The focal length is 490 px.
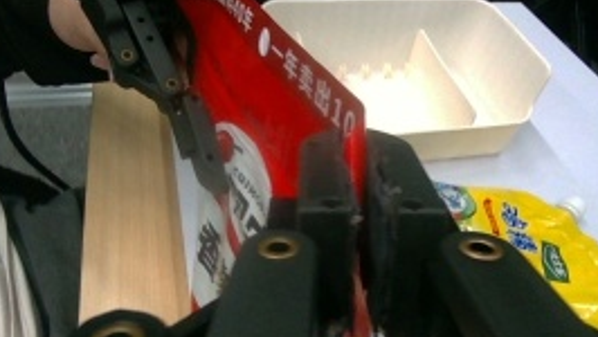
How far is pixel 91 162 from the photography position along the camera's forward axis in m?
0.43

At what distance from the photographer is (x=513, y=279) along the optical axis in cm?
6.4

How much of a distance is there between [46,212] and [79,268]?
0.261 ft

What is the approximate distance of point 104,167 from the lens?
42.5 cm

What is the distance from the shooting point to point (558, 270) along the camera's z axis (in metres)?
0.36

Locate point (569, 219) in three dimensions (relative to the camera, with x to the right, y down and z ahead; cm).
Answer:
(22.1, 4.1, 39.7)

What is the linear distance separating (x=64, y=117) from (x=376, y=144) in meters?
1.44

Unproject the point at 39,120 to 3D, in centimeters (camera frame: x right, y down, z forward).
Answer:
(-71.9, -13.4, 134.6)

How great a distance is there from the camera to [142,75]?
21.2 centimetres

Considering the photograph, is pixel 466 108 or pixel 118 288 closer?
pixel 118 288

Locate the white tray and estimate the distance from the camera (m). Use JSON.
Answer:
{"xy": [457, 50], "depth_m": 0.509}

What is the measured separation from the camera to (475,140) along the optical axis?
42.5 cm

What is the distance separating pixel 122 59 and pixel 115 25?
0.053 feet

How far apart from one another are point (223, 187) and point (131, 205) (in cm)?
23.6

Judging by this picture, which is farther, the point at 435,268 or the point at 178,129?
the point at 178,129

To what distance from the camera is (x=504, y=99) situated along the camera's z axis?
461 mm

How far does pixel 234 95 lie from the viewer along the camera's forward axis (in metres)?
0.18

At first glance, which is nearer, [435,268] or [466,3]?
[435,268]
